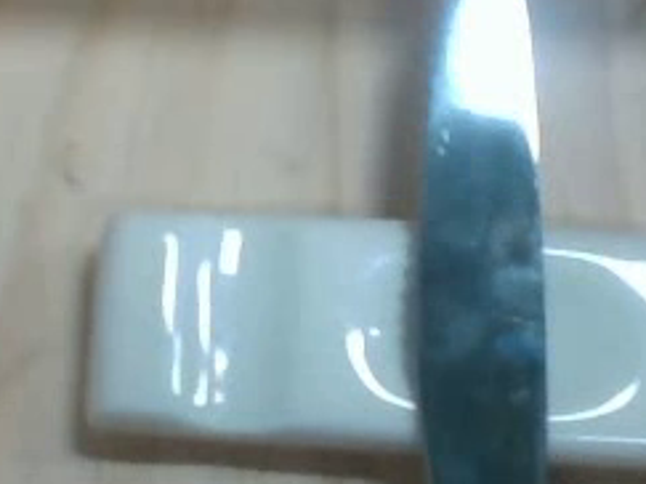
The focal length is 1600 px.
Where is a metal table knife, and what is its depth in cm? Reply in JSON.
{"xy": [477, 232], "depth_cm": 22.1}
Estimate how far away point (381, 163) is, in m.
0.237
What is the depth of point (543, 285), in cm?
21.8
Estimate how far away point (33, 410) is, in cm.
22.6
